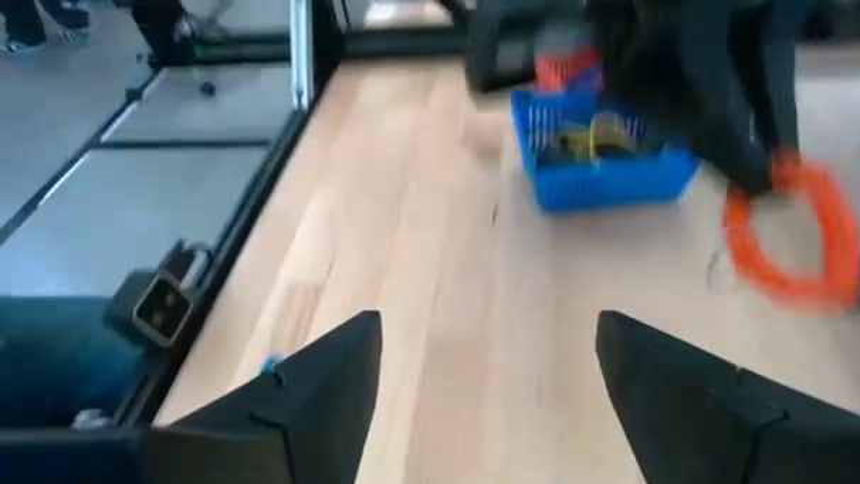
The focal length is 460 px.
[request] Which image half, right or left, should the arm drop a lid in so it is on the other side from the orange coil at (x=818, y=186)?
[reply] left
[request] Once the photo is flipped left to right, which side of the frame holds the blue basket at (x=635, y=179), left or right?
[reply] left
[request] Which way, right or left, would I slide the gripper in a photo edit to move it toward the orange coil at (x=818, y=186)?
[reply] right
